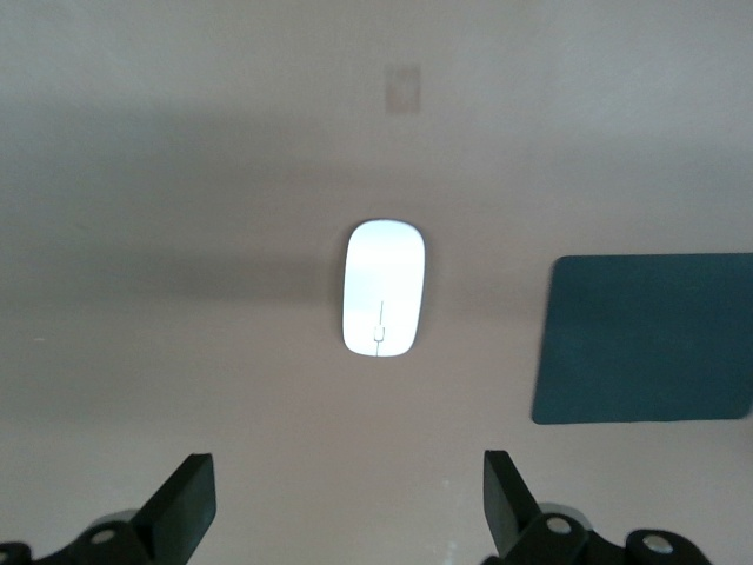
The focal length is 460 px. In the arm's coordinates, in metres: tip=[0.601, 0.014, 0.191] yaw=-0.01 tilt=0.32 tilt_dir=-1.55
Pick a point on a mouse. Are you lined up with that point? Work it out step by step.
Mouse: at (385, 259)
Going straight down, the gripper lands at: (361, 268)
Error right in the picture: about 0.018 m
Error up in the picture: about 0.006 m
Picture right, in the arm's axes = (cos(yaw), sin(yaw)) = (cos(-0.01), sin(-0.01)) = (1.000, -0.010)
Picture up, in the arm's axes = (-sin(yaw), cos(yaw)) = (0.010, 1.000)
Move = error right * picture right + error up * picture up = 0.018 * (1.000, -0.010) + 0.006 * (0.010, 1.000) = (0.018, 0.006) m
Goal = tip + move = (0.601, 0.014) + (0.018, 0.006) = (0.619, 0.020) m
Length of the move = sqrt(0.018^2 + 0.006^2) = 0.019 m
Lined up (within 0.02 m)? 0.019 < 0.02, so yes
